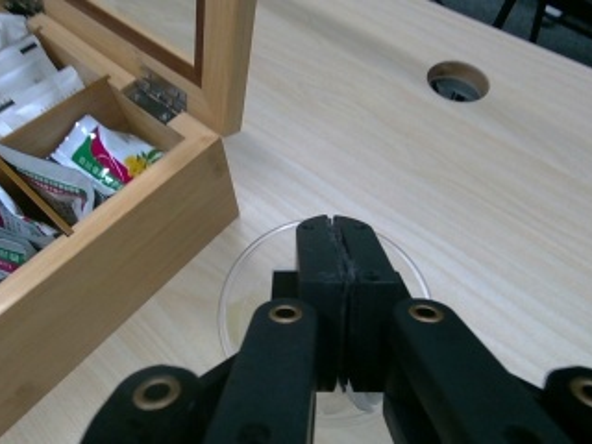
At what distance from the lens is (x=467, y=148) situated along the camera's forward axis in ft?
0.95

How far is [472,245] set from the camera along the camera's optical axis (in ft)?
0.82

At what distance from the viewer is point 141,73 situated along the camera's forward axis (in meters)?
0.22

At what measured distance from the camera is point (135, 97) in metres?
0.22

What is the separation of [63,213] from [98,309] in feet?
0.17

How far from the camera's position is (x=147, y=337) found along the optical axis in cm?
22.3

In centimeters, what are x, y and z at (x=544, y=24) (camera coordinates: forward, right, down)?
(135.4, 84.5, -66.9)

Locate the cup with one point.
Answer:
(245, 278)

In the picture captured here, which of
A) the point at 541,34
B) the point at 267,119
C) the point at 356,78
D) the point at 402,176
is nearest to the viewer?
the point at 402,176

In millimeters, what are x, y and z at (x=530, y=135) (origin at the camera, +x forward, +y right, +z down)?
(296, 173, -64)

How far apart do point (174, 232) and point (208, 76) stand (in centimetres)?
8.2

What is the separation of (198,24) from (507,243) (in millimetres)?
215

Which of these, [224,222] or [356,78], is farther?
[356,78]

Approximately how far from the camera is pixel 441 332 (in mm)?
65

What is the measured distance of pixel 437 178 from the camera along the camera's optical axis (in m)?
0.28

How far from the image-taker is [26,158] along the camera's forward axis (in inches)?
7.47

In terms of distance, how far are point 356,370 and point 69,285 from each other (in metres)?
0.15

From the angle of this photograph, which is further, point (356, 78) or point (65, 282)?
point (356, 78)
